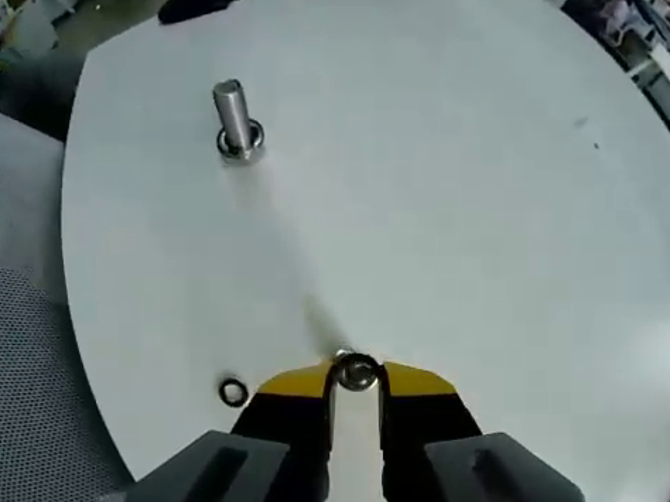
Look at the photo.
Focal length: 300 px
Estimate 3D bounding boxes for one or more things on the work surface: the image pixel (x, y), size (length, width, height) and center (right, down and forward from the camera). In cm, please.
silver metal bolt: [239, 139], [3.5, 2.7, 6.7], [-6.8, -8.4, 18.3] cm

